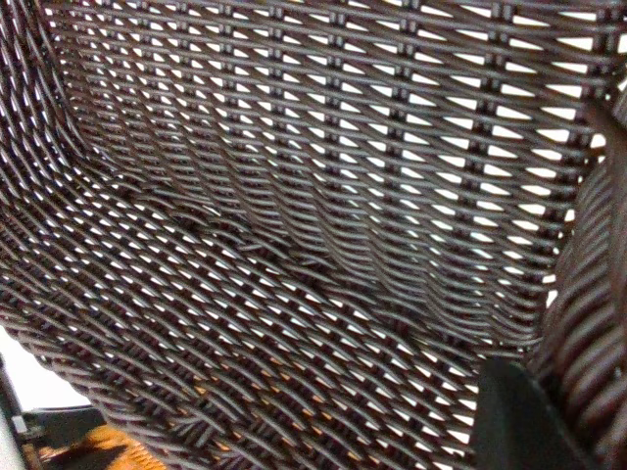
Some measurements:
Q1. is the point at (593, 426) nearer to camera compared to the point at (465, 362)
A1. yes

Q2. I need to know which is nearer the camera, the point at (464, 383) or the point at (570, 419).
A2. the point at (570, 419)

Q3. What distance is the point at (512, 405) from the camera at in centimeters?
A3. about 10.3 centimetres

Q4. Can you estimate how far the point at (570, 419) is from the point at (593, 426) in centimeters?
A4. about 0.4 centimetres

